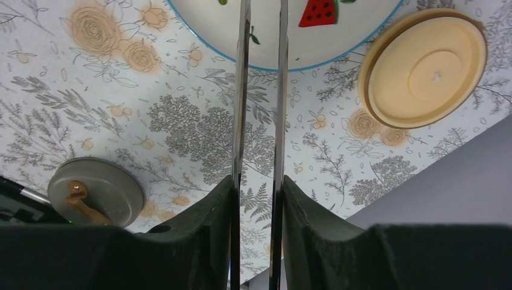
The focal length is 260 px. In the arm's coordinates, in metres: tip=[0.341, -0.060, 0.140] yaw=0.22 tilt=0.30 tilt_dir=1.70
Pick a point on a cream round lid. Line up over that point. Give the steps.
Cream round lid: pixel (424, 75)
Spot straight below the gripper: (254, 91)
Offset right in the image ≈ 0.163 m
Offset up in the image ≈ 0.018 m
Image right, in the arm's axes = (cos(yaw), sin(yaw)) = (cos(0.22), sin(0.22)) = (0.976, 0.218)
Image up, in the arm's axes = (-sin(yaw), cos(yaw)) = (-0.218, 0.976)
Move = offset right × image right + offset up × image up = 0.163 × (0.976, 0.218) + 0.018 × (-0.218, 0.976) = (0.155, 0.053) m
Goal = tip + move = (0.341, -0.060) + (0.155, 0.053) = (0.496, -0.007) m
Distance to move = √(0.155² + 0.053²) = 0.164 m
Lined up before moving (within 0.02 m)? 0.164 ≥ 0.02, so no
